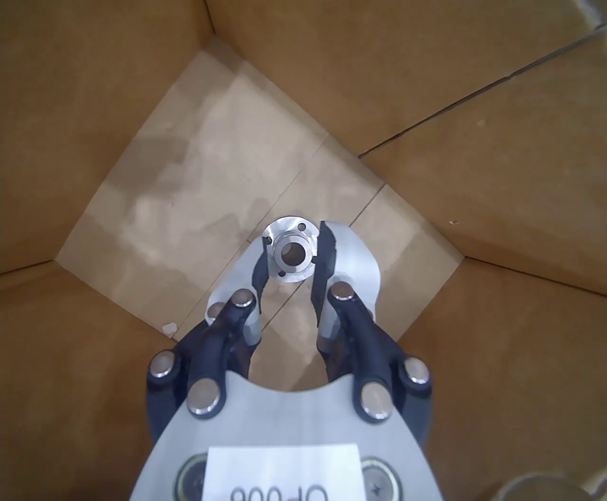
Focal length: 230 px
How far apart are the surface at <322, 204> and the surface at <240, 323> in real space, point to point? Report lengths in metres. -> 0.130 m
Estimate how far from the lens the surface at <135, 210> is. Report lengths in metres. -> 0.177 m
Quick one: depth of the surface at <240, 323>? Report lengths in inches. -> 3.2 in
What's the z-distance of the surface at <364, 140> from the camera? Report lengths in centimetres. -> 15.2 cm
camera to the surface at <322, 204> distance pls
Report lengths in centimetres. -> 18.7 cm
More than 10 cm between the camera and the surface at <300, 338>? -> yes
